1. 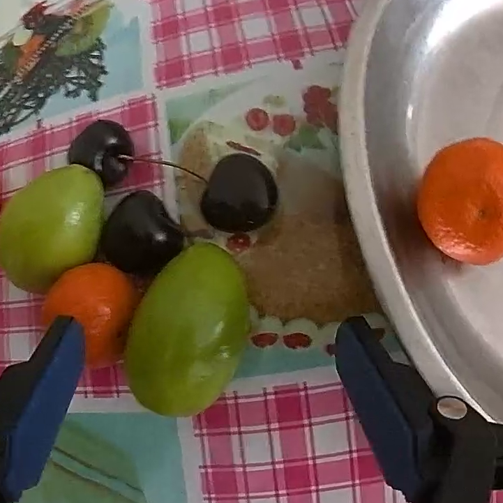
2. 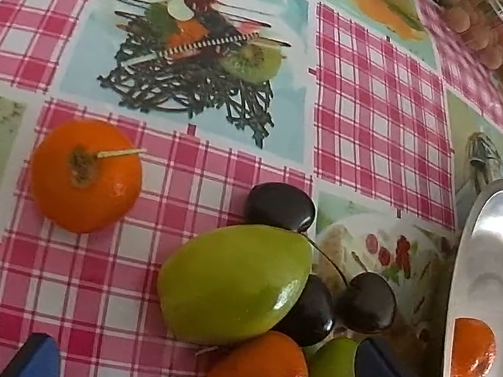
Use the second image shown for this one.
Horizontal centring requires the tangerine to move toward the right.
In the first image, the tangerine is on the right.
